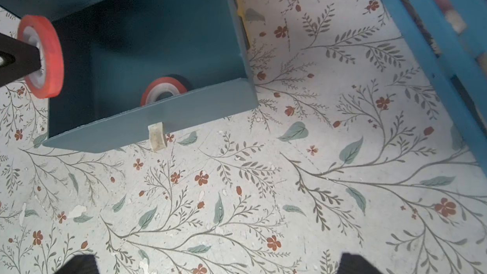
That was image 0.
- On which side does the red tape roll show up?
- left
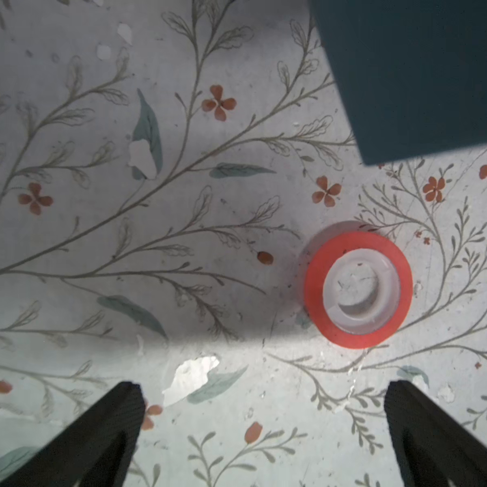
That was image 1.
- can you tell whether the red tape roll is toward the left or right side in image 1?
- right
